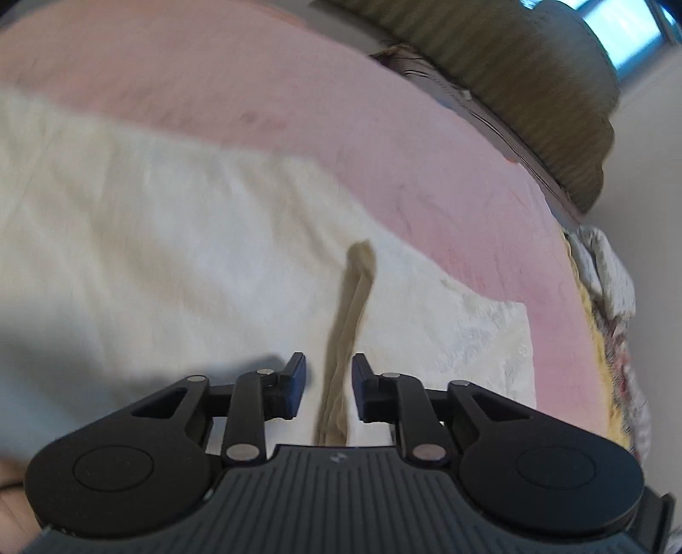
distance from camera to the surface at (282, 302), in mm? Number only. 199
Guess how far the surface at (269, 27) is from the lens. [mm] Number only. 382
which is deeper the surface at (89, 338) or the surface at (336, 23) surface at (336, 23)
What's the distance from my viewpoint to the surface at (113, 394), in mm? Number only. 123
